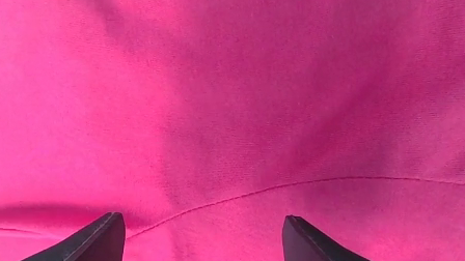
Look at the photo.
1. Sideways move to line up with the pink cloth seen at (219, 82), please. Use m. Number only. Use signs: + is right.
0.007
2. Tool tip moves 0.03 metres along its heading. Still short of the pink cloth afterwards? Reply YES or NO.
YES.
